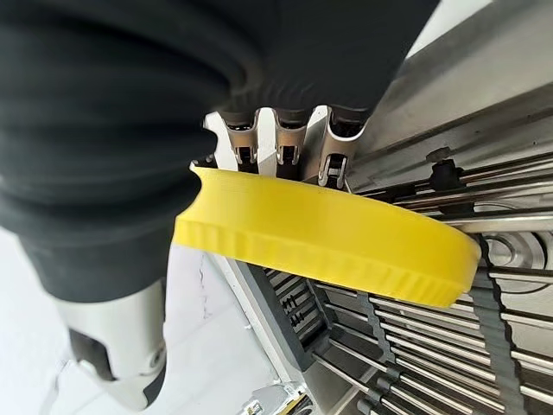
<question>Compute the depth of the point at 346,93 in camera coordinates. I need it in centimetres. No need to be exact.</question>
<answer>8</answer>
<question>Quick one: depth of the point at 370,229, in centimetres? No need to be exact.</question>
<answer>9</answer>
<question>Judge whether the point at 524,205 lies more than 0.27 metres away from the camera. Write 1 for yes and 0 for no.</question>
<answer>0</answer>
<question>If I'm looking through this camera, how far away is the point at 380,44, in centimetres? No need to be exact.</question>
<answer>6</answer>
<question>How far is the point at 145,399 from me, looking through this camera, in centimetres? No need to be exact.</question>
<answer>8</answer>
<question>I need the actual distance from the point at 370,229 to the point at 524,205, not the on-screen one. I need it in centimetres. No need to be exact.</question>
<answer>9</answer>
